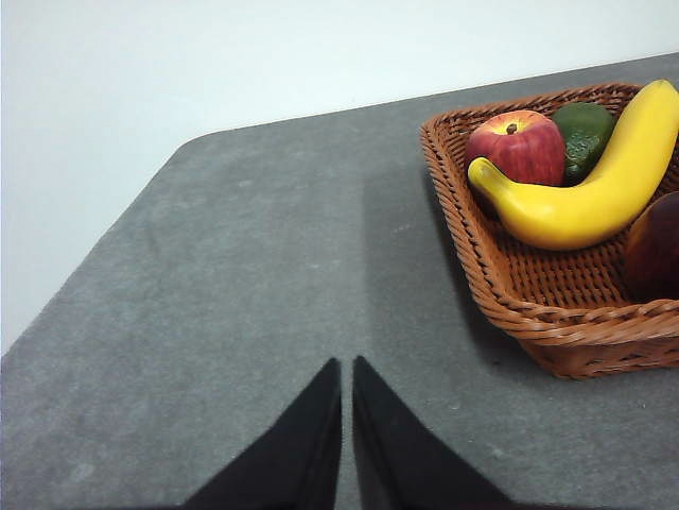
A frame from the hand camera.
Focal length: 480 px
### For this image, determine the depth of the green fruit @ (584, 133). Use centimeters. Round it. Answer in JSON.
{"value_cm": 36}

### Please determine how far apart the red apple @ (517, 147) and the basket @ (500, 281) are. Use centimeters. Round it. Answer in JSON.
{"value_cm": 13}

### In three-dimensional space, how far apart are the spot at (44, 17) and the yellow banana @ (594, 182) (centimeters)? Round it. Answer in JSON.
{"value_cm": 72}

